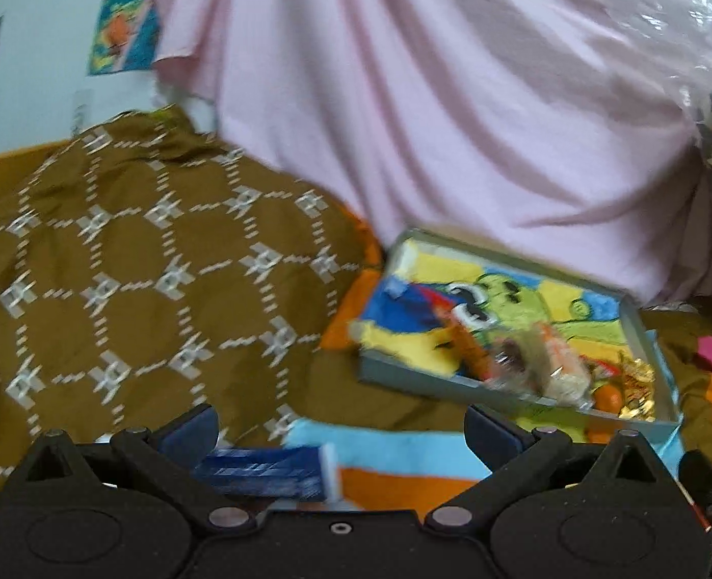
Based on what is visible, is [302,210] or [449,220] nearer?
[302,210]

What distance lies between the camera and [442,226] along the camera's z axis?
49.0 centimetres

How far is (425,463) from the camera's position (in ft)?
0.926

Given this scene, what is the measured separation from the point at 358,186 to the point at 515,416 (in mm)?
329

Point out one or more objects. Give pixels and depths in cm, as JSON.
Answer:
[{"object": "blue wrapped packet", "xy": [263, 469], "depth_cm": 23.9}]

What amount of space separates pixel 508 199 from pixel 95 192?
1.603ft

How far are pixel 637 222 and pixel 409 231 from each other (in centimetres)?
37.4

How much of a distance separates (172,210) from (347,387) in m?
0.234

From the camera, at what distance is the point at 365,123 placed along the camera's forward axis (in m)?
0.454

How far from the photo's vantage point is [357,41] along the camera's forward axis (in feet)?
1.430

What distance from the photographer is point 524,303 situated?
0.465m

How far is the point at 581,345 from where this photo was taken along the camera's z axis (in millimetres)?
411

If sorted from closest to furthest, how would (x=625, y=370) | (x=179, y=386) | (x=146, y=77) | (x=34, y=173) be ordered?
(x=179, y=386), (x=34, y=173), (x=625, y=370), (x=146, y=77)

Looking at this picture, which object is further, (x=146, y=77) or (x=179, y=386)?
(x=146, y=77)

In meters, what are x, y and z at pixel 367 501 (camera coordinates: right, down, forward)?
(0.010, 0.157, 0.253)

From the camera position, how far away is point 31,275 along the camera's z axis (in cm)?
23.2

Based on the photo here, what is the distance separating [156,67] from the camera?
0.451 meters

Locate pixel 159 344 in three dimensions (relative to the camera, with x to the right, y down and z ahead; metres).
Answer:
(-0.157, 0.042, 0.273)
